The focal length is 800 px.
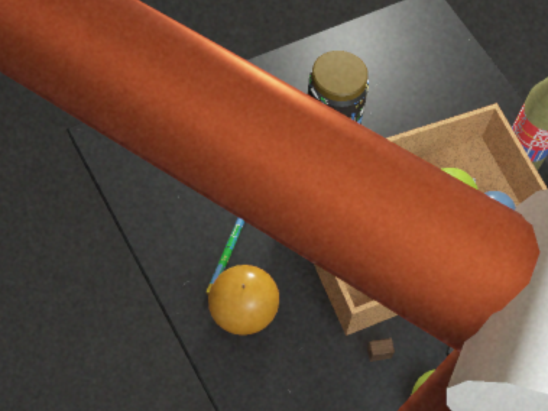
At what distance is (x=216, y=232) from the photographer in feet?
3.377

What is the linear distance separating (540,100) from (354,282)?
696 millimetres

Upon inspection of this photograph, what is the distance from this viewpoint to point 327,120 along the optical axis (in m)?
0.348

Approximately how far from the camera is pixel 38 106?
2.014 meters

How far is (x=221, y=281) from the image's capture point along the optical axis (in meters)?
0.927

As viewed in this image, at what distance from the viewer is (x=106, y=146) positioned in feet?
3.554

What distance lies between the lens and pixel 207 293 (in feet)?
3.224

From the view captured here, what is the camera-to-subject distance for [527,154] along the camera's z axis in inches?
40.54

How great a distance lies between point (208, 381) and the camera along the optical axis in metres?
0.941

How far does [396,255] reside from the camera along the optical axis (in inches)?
12.56

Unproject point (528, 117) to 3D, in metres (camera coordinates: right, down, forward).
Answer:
(0.320, -0.111, 0.980)

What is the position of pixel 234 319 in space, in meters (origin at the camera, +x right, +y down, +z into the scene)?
(-0.042, 0.127, 0.913)

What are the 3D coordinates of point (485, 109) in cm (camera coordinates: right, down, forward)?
(27.8, -12.8, 103.7)
